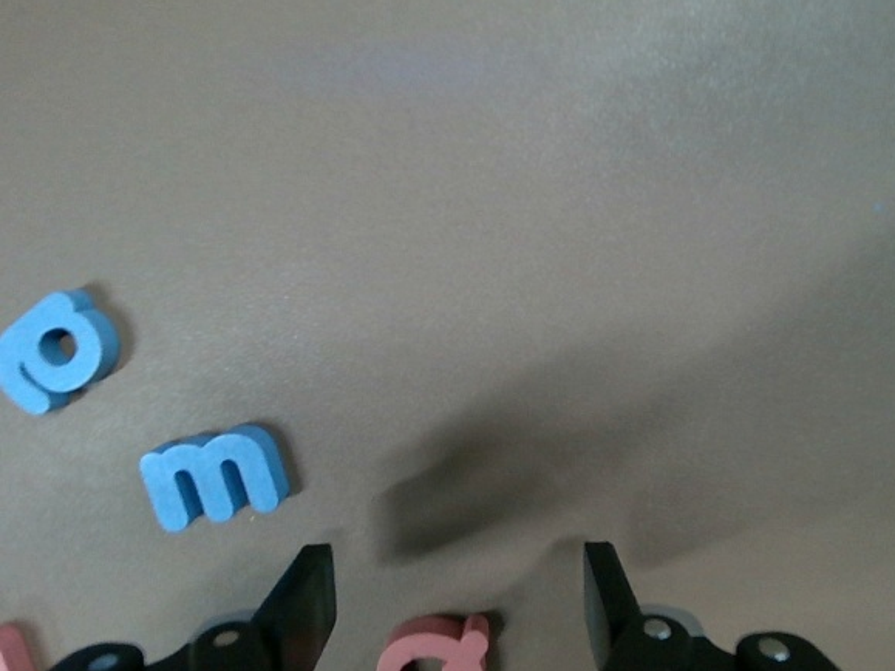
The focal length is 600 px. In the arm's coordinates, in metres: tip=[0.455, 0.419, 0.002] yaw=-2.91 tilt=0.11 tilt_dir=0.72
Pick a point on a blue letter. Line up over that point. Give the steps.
Blue letter: pixel (197, 475)
Spot straight below the gripper: (462, 550)
Offset right in the image ~ -0.072 m
Offset up in the image ~ 0.025 m
Image right, in the arm's axes = (cos(yaw), sin(yaw)) = (cos(-2.91), sin(-2.91)) = (-0.973, -0.230)
Image up, in the arm's axes = (-sin(yaw), cos(yaw)) = (0.230, -0.973)
Move = offset right * image right + offset up * image up = -0.072 * (-0.973, -0.230) + 0.025 * (0.230, -0.973) = (0.076, -0.008) m
Goal = tip + move = (0.455, 0.419) + (0.076, -0.008) = (0.531, 0.411) m
Distance to move = sqrt(0.076**2 + (-0.008)**2) = 0.076 m
Already lined up (within 0.02 m)? 0.076 >= 0.02, so no
